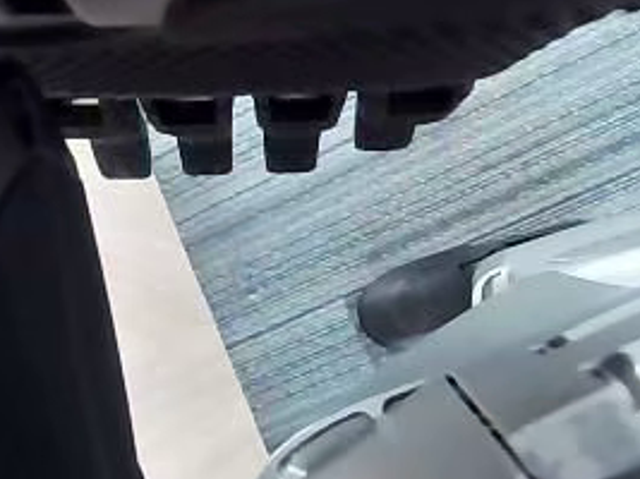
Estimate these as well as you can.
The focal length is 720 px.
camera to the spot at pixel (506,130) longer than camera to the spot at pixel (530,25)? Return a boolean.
True

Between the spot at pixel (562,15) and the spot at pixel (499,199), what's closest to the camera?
The spot at pixel (562,15)

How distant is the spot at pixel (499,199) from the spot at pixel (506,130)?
5.6 centimetres

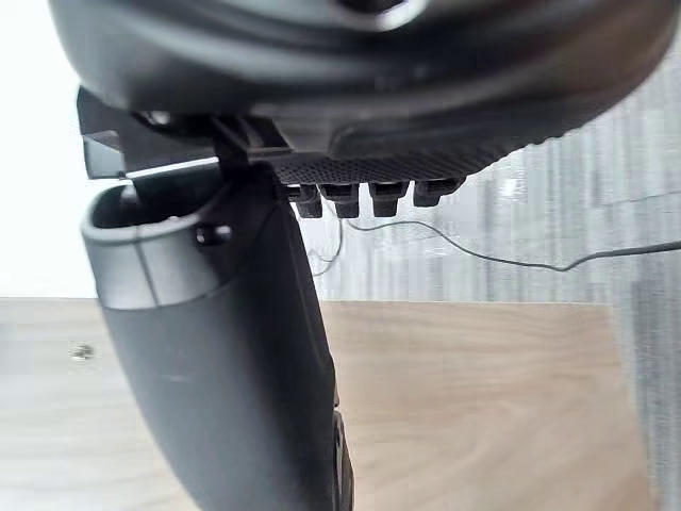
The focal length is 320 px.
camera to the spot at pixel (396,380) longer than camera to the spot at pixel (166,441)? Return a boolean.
True

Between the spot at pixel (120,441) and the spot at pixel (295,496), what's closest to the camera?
The spot at pixel (295,496)

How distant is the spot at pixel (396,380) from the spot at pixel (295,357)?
19.4 centimetres

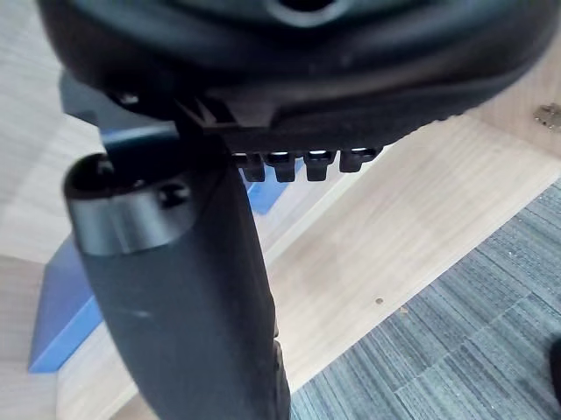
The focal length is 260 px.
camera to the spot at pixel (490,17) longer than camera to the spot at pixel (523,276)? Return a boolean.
False

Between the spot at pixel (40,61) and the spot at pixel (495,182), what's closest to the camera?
The spot at pixel (40,61)

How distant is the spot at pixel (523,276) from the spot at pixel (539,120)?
27.9 centimetres

